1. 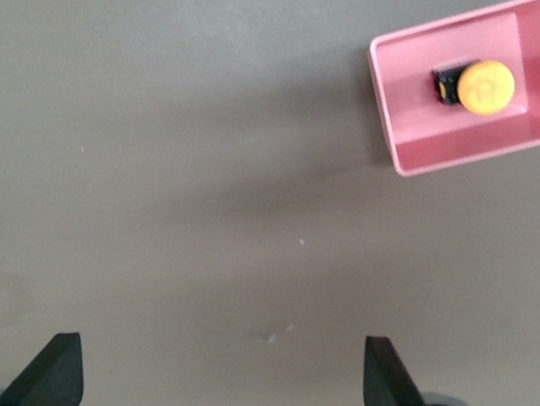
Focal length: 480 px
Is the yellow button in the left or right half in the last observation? right
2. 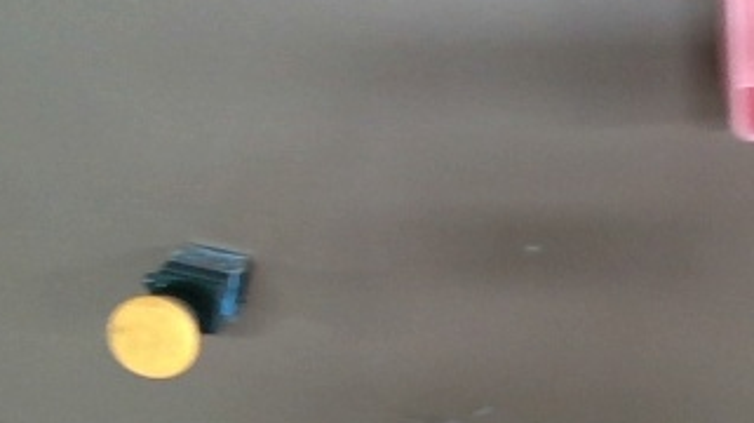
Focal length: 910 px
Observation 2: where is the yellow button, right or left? left
